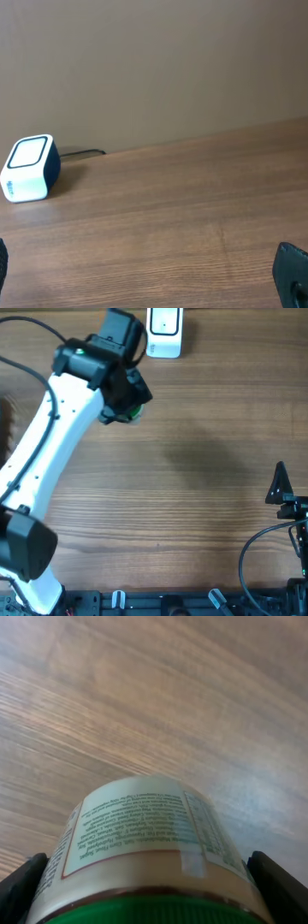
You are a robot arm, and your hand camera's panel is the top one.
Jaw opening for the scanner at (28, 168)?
About 11.0 cm
